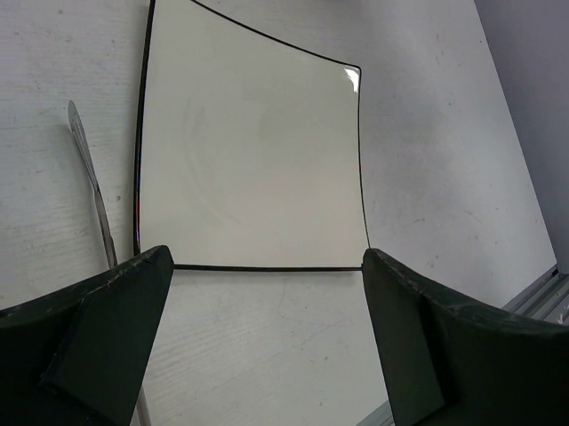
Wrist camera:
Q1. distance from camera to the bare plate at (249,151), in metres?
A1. about 0.292 metres

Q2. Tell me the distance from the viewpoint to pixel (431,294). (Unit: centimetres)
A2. about 9.2 centimetres

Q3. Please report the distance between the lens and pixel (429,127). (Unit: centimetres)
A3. about 46.8 centimetres

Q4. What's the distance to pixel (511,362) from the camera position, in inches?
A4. about 2.1 inches

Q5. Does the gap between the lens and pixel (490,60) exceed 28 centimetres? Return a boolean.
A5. true

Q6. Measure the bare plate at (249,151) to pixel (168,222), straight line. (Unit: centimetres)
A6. about 9.4 centimetres

